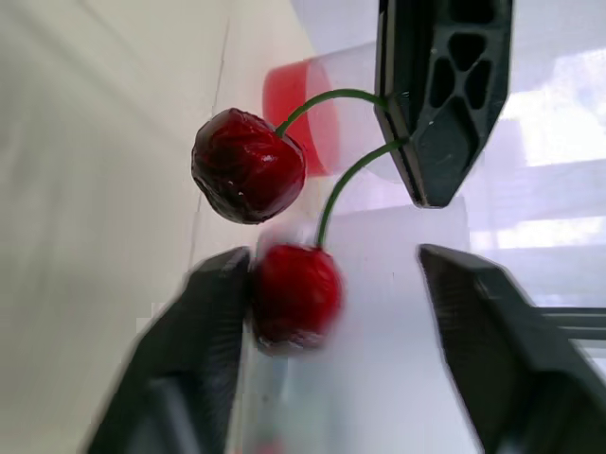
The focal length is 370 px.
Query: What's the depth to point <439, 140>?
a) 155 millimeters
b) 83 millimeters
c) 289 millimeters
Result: b
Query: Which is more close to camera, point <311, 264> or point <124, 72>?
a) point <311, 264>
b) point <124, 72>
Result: a
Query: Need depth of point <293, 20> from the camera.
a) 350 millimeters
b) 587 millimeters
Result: b
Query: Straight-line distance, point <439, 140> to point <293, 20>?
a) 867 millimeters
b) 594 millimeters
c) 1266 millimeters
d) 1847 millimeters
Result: b
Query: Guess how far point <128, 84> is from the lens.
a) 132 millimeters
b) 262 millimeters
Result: b
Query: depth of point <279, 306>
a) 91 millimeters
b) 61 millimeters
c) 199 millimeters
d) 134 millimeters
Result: a
